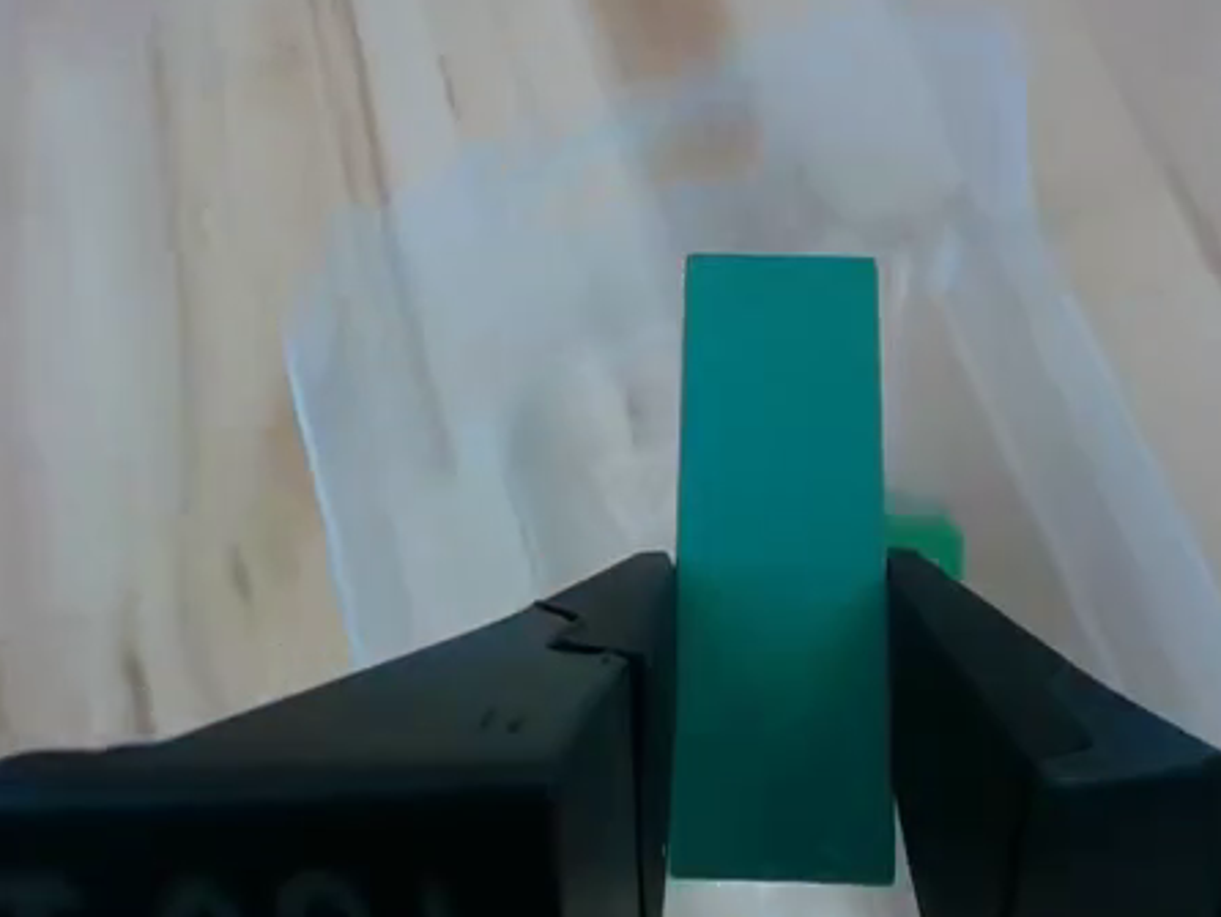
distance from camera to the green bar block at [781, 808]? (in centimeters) Approx. 8.9 centimeters.
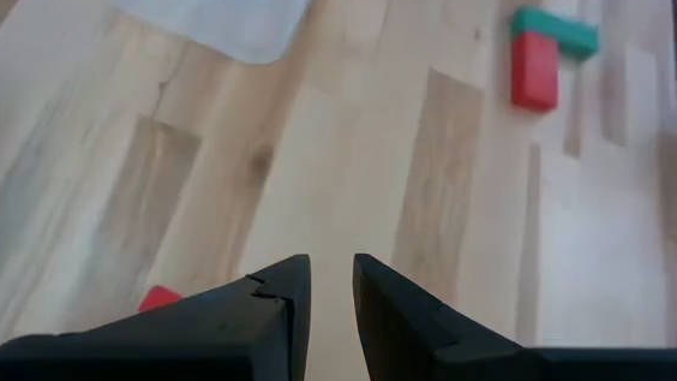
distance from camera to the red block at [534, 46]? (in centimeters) Approx. 30.2 centimeters.
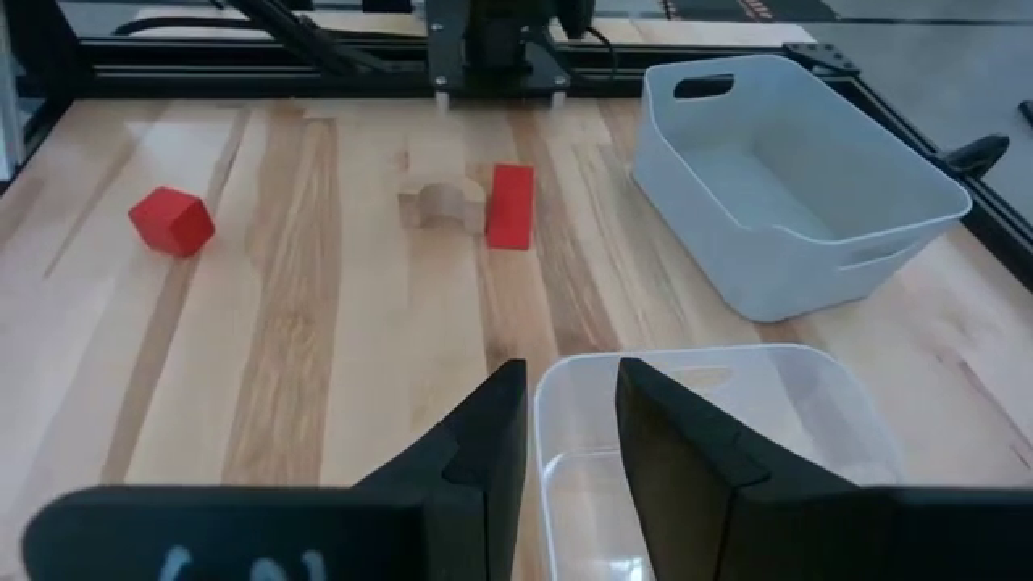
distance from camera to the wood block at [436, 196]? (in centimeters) Approx. 36.1 centimeters.
